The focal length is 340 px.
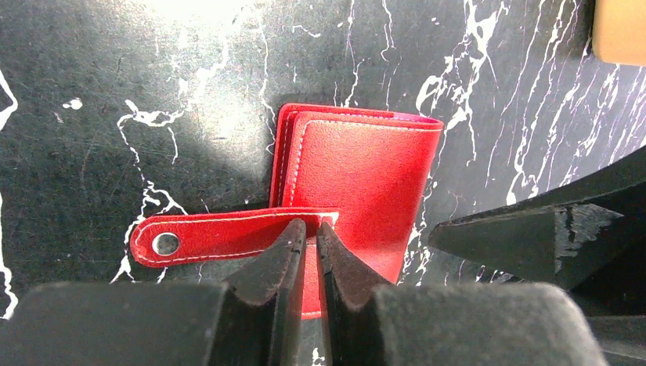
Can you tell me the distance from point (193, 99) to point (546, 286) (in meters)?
0.114

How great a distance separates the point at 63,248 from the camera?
0.110 meters

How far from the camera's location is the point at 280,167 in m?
0.143

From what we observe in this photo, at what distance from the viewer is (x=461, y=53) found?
19.3 centimetres

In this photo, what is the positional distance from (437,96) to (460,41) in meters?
0.031

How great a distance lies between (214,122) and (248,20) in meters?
0.038

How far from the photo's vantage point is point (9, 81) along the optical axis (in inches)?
3.44

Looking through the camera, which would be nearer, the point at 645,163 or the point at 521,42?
the point at 645,163

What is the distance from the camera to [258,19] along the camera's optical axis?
12.0 cm

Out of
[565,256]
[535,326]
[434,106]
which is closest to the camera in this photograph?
[535,326]

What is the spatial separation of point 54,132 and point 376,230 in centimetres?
13.0

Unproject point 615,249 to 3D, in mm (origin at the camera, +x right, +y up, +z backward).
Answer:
(132, -30, -155)

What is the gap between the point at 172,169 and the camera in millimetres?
122

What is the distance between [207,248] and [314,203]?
0.047 meters

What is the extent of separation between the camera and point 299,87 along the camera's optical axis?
0.460 feet

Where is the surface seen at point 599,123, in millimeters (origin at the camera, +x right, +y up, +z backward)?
(303, 65, -375)

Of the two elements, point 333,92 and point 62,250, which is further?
point 333,92

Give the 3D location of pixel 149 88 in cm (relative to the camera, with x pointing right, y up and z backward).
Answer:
(-5.6, 3.0, -10.8)

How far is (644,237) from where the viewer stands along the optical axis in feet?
0.487

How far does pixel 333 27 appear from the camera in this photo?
0.139 m

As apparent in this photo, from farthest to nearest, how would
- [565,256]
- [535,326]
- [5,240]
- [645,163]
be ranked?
[565,256]
[645,163]
[5,240]
[535,326]

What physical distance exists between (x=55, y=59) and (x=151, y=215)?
0.058m
